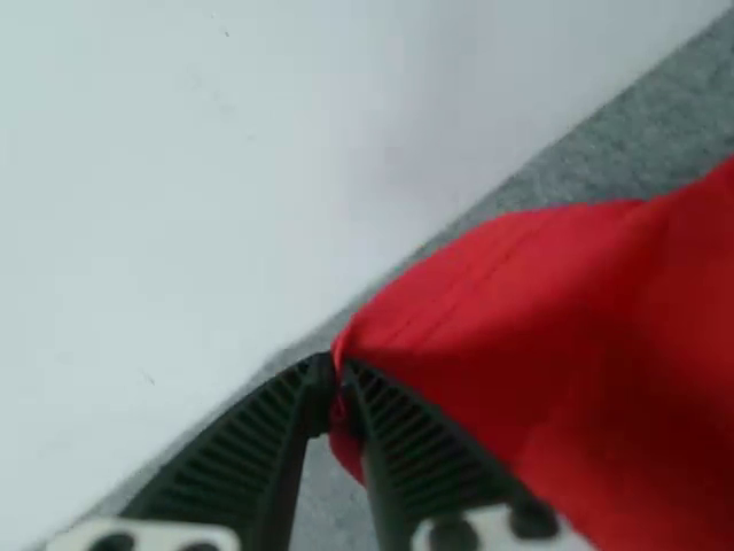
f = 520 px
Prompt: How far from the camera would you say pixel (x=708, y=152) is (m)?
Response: That's 0.279 m.

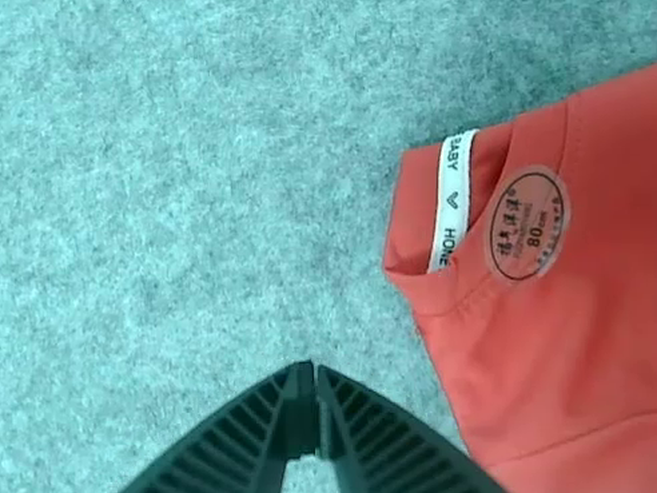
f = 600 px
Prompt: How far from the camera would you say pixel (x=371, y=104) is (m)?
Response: That's 0.220 m.

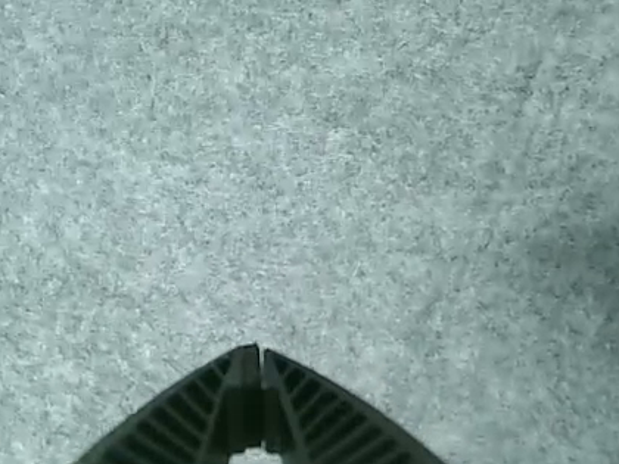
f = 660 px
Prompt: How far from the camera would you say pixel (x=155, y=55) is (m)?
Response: That's 0.280 m.

